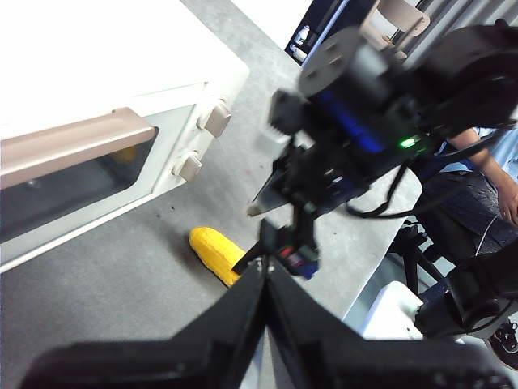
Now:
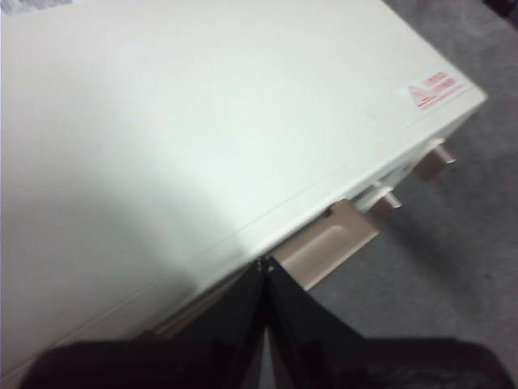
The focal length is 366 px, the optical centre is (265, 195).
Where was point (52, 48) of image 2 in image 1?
out of view
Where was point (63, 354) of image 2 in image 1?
on the gripper
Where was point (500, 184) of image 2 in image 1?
hidden
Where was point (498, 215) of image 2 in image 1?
hidden
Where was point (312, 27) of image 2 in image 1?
out of view
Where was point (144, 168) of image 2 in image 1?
out of view
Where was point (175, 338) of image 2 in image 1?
on the gripper
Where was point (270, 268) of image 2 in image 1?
on the gripper
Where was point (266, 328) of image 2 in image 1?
on the gripper
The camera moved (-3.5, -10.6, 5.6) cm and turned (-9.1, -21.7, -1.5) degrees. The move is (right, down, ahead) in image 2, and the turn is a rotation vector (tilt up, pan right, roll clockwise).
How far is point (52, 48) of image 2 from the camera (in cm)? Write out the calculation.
In image 1: out of view, so can't triangulate
Depth by eye ≈ 19.1 cm
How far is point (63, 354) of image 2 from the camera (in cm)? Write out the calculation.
In image 1: it moves with the camera, so can't triangulate
Depth by eye ≈ 5.5 cm
